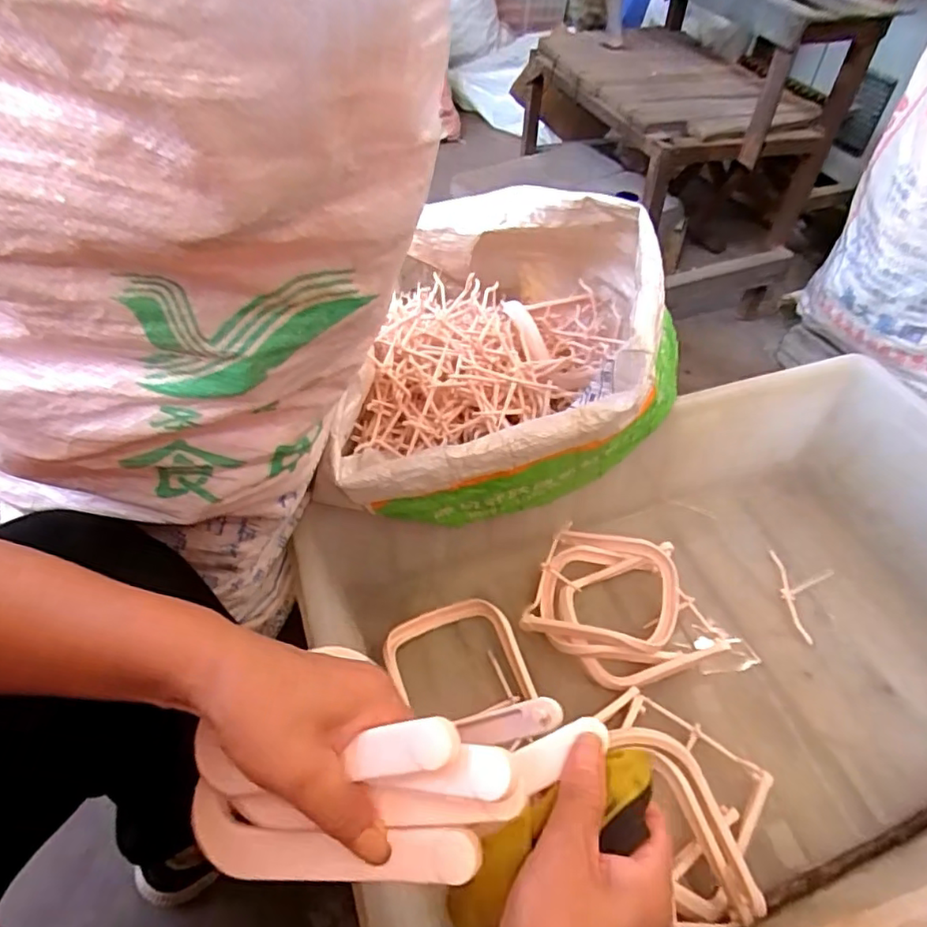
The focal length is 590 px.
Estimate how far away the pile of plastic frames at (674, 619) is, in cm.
81.7
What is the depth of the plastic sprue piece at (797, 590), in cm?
82.9
